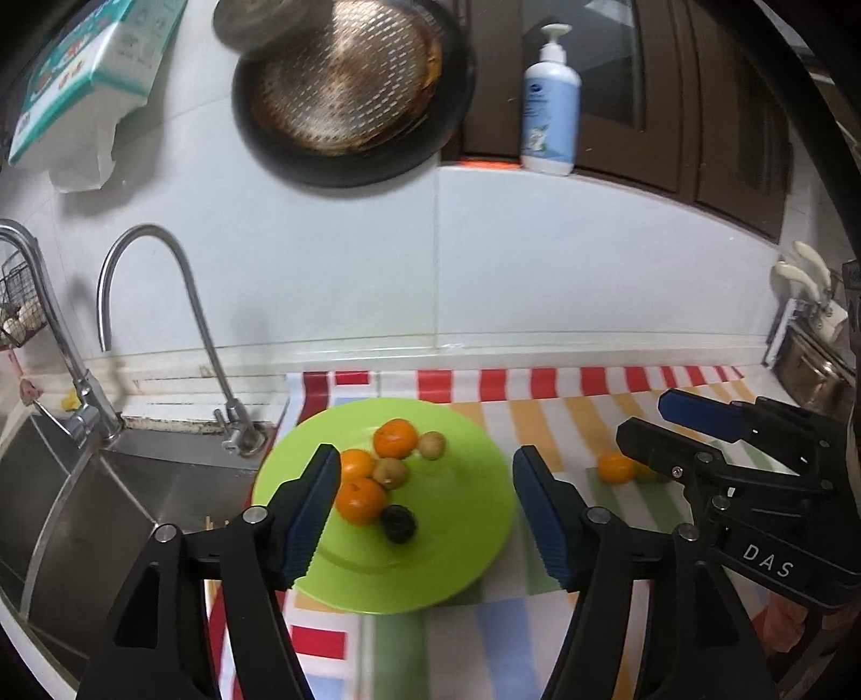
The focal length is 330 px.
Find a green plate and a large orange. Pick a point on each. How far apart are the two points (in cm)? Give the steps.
Green plate: pixel (458, 497), depth ≈ 26.5 cm
Large orange: pixel (396, 438), depth ≈ 28.1 cm
Offset in the image plane ≈ 7.2 cm
Depth offset = 28.1 - 26.5 = 1.6 cm
Straight-line distance = sqrt(offset in the image plane^2 + depth offset^2) = sqrt(7.2^2 + 1.6^2) = 7.4 cm
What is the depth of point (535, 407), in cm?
36.8
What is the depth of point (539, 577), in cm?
20.3
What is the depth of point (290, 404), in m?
0.371
